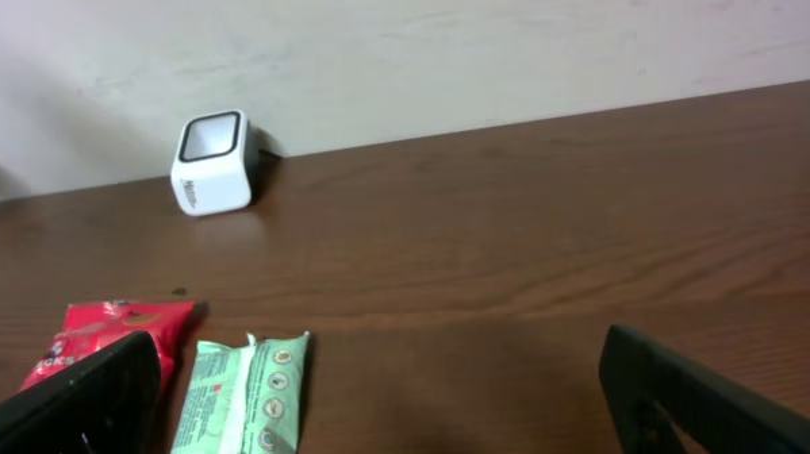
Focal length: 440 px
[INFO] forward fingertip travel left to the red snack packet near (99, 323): 202mm
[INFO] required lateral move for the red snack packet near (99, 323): left
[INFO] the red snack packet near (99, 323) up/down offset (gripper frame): down 155mm
